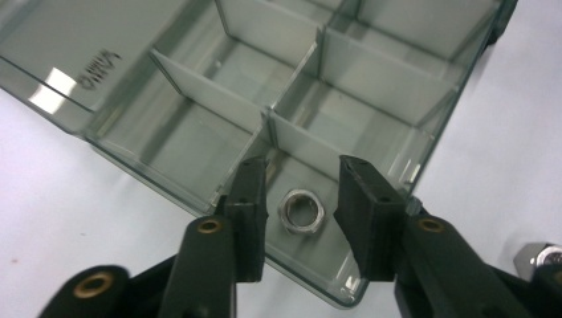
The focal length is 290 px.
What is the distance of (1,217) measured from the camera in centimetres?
15.6

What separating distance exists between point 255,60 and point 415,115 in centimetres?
9.7

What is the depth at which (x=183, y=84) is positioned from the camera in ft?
0.484

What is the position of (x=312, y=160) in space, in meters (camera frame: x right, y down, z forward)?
(0.016, 0.001, 0.146)

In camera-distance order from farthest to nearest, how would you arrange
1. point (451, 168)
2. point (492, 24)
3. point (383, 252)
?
point (451, 168) > point (492, 24) > point (383, 252)

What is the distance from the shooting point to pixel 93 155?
0.536 ft

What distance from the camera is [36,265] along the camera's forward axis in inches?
5.82

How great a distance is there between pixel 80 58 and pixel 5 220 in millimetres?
101

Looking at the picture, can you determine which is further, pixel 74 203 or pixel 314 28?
pixel 74 203

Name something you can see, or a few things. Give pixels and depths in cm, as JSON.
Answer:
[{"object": "nut", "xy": [301, 213], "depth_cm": 14.8}]

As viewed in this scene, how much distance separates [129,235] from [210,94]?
0.280ft

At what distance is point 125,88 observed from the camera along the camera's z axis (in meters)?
0.131

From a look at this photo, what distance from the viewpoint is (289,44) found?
153 millimetres

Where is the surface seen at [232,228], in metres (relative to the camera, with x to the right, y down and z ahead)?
(-0.012, 0.017, 0.070)

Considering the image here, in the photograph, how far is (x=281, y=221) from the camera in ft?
0.484

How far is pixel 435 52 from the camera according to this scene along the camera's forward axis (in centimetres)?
16.8

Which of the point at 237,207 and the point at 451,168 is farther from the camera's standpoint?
the point at 451,168

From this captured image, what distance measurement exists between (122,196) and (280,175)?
0.087m
